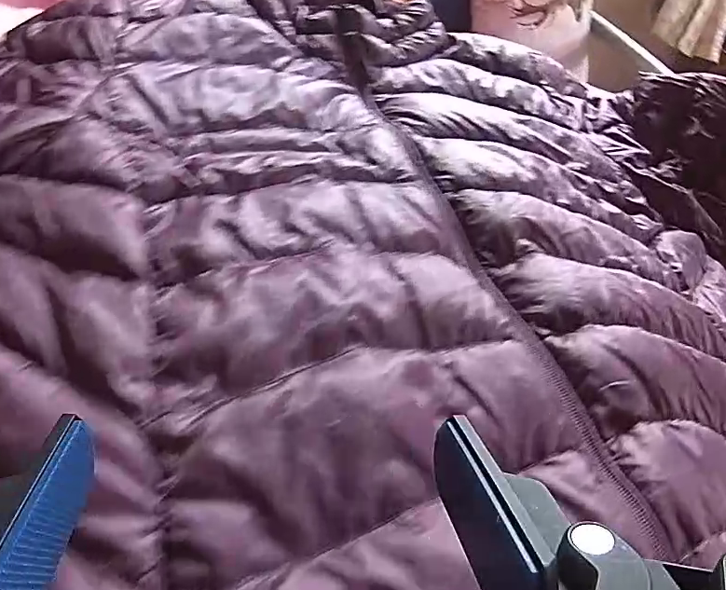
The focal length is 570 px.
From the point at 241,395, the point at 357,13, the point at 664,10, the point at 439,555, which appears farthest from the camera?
the point at 664,10

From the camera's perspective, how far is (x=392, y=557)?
13.3 cm

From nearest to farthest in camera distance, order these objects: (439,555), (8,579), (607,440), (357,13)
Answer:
(8,579) < (439,555) < (607,440) < (357,13)

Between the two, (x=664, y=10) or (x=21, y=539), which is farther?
(x=664, y=10)

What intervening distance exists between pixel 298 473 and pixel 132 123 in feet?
0.566

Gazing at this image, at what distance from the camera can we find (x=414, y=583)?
0.129m

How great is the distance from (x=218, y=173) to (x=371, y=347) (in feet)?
0.331

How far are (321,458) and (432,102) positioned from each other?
0.260 m

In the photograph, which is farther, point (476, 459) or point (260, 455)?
point (260, 455)

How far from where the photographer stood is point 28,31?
26.7cm

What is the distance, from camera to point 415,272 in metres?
0.214

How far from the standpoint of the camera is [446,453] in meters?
0.108

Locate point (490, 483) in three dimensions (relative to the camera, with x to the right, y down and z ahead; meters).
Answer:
(0.022, 0.031, 0.093)

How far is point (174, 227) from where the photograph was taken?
0.197 meters

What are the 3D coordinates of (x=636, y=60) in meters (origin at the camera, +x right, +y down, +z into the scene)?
(0.554, -0.449, 0.994)

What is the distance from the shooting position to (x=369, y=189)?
24.9 centimetres

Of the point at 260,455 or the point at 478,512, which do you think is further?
the point at 260,455

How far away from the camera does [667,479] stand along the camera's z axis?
0.184 metres

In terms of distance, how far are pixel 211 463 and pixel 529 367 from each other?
116mm

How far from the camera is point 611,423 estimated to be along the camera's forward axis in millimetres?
196

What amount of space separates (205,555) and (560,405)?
127 millimetres

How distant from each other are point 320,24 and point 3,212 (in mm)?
248

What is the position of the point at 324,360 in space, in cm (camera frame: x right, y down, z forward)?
(-1.1, 1.9, 17.0)
